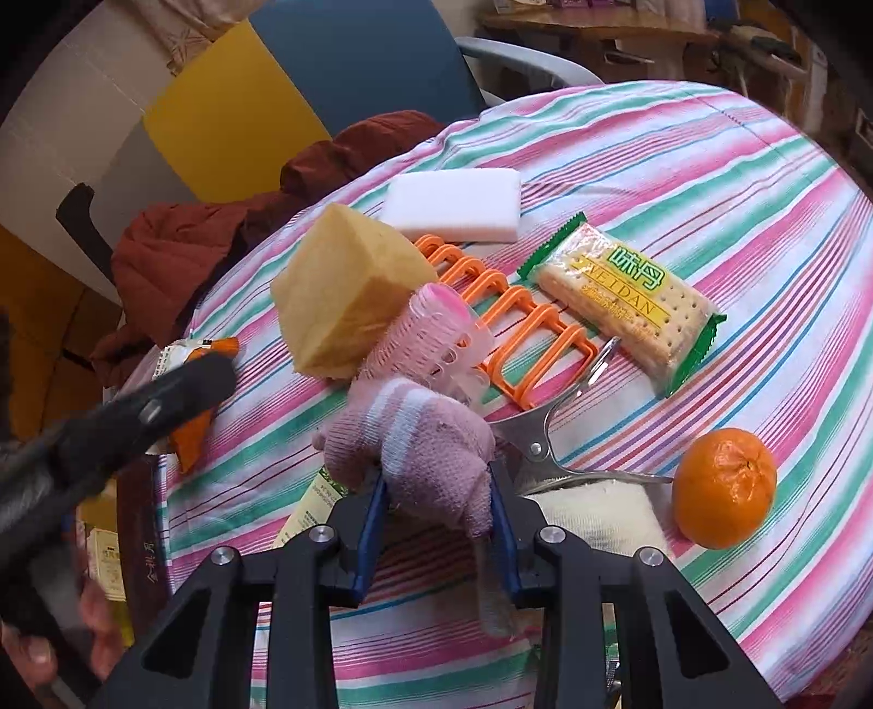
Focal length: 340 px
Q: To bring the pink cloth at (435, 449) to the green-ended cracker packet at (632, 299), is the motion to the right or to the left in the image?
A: Right
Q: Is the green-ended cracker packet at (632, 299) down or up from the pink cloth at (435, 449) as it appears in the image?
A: Up
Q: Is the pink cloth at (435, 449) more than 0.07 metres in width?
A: No
